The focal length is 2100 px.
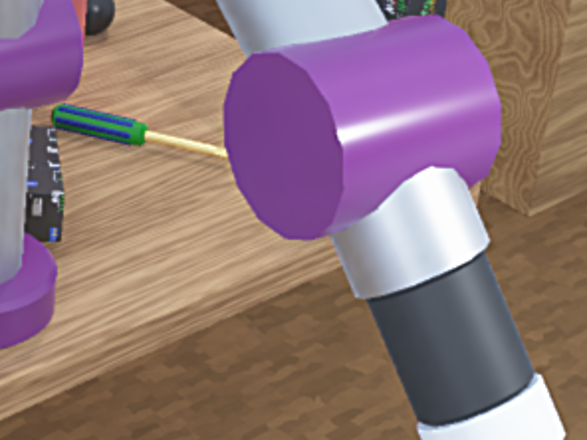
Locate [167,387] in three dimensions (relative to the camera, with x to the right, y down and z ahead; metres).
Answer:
(-0.166, 0.221, 2.780)

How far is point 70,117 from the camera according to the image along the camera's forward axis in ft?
5.102

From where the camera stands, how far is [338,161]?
0.873 metres

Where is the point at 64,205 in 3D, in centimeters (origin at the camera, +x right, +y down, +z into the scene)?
(-16.0, -1.0, 147.4)

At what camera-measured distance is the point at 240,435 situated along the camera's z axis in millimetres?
2708

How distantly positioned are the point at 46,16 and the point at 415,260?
41.2 centimetres

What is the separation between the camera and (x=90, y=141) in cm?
155.7

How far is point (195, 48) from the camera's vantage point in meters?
1.712

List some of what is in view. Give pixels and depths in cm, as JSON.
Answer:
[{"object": "screwdriver", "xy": [119, 129], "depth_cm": 154.9}]

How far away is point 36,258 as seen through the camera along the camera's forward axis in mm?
1344

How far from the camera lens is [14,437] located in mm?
2651

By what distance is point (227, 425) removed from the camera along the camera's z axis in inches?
107.19
